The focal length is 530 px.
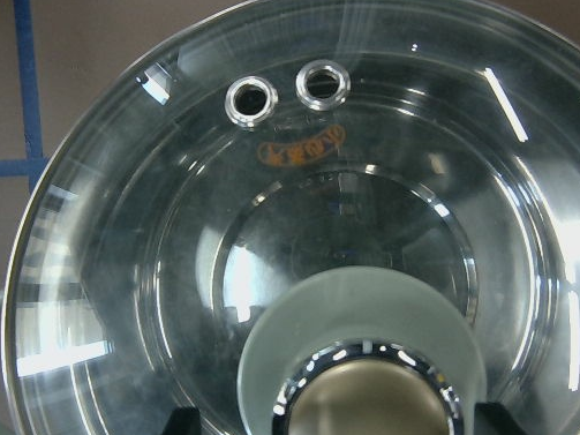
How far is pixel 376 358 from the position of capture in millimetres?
123

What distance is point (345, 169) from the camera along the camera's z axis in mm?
249

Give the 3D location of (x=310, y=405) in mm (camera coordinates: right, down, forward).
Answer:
(5, 44, 123)

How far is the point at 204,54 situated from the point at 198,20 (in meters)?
0.141

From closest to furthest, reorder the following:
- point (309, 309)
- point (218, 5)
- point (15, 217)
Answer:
point (309, 309) < point (218, 5) < point (15, 217)

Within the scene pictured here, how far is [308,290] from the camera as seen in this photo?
147 millimetres

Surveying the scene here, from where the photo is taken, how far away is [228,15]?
0.556 ft

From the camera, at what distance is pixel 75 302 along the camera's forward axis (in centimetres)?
19.2

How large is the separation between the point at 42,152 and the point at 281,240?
159 millimetres

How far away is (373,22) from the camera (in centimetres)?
17.7

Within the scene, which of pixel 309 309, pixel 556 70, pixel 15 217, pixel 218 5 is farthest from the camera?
pixel 15 217

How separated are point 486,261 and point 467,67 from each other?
4.21 inches

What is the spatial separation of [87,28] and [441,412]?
28.3 centimetres

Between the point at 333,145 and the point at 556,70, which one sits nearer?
the point at 556,70

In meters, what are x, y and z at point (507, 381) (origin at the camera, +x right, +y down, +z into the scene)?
(0.103, 0.077, 0.249)

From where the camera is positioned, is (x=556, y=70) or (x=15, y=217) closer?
(x=556, y=70)

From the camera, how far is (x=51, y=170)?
0.568 ft

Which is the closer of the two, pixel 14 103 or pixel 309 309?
pixel 309 309

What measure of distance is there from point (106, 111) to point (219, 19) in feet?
0.154

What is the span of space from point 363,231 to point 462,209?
1.88 inches

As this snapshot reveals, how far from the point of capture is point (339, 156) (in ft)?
0.795

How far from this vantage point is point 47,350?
0.186 meters

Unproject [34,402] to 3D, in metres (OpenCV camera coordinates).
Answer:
(-0.087, 0.063, 0.182)
